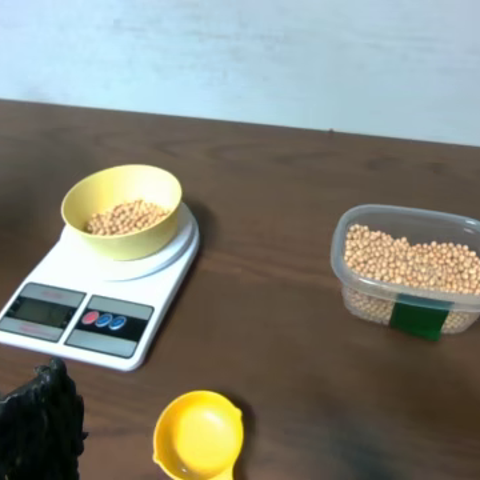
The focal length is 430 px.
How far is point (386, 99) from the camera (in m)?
0.668
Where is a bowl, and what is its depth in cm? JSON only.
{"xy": [122, 184], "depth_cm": 48.4}
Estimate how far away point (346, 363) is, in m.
0.395
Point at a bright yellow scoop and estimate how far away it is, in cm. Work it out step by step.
Pixel: (199, 424)
Endpoints: (154, 435), (242, 435)
Apparent size = 242 - 154 = 88 px
Actual size ≈ 6.4 cm
Depth = focal length * actual size / apparent size = 430 * 6.4 / 88 = 31.3 cm
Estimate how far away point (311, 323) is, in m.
0.429
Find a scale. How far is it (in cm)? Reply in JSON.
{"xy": [87, 307], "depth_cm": 41.5}
